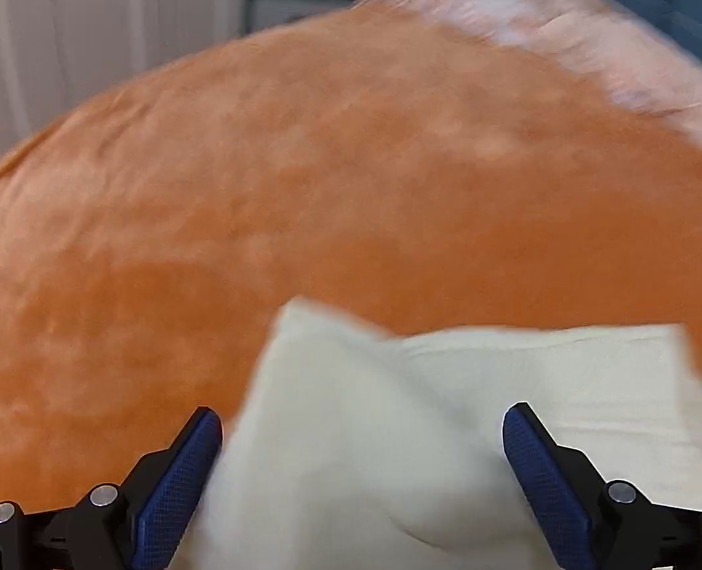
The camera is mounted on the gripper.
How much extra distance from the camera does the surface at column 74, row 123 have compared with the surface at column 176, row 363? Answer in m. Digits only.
0.120

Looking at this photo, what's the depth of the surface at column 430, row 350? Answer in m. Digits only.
0.154

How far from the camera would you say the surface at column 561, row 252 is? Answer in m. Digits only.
0.226

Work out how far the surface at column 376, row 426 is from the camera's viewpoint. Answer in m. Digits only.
0.119

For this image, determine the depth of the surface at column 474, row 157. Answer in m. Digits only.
0.291

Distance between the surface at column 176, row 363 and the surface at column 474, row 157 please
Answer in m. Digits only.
0.256

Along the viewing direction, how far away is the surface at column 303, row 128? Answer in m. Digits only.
0.281

